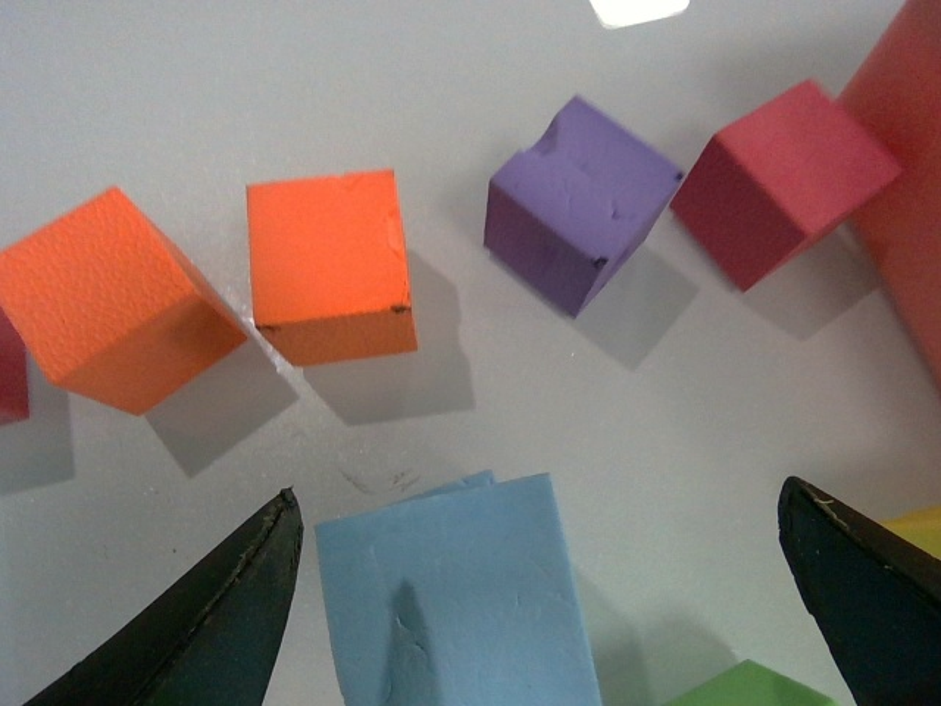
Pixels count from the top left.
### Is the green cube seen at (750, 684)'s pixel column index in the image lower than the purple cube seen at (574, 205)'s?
no

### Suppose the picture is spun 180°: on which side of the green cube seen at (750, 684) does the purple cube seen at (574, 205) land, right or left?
right

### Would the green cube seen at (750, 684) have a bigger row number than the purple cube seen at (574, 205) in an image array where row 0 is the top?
yes

